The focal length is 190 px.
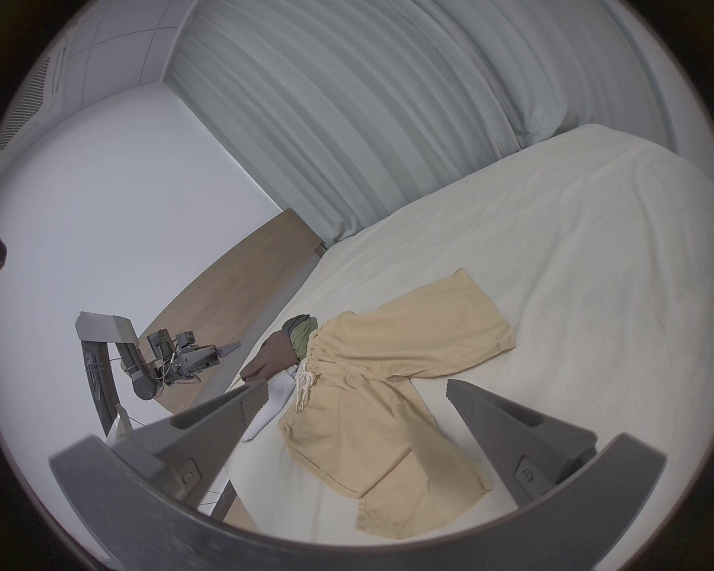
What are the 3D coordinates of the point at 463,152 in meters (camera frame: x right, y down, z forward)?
(0.584, -0.730, 0.830)

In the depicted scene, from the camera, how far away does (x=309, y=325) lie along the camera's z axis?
2.125 ft

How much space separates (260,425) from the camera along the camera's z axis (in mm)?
414

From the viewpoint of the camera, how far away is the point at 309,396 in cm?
39.8

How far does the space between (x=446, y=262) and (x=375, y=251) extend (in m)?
0.431

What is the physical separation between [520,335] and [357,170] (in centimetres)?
120.2

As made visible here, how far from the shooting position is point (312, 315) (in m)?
0.748

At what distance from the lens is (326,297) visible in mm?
802

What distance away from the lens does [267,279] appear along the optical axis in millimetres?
1153

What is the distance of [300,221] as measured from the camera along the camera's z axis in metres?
1.457

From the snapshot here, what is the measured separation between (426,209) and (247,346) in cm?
116.5

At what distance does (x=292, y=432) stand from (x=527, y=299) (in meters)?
0.505

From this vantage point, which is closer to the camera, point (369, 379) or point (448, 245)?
point (369, 379)

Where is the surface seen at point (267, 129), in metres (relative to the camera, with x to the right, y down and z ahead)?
(-0.607, -1.084, 1.022)

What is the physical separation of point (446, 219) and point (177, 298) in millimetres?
1286

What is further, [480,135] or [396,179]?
[396,179]

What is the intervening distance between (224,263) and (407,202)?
1181 mm

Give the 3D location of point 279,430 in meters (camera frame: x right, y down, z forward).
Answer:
(-0.182, 0.340, 0.377)

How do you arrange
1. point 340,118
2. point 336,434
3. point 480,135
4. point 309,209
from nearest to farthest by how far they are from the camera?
point 336,434, point 480,135, point 340,118, point 309,209

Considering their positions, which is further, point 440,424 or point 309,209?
point 309,209

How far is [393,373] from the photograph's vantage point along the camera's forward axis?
301 millimetres

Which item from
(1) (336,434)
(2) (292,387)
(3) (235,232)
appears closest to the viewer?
(1) (336,434)

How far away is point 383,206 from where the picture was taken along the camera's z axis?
1200 mm
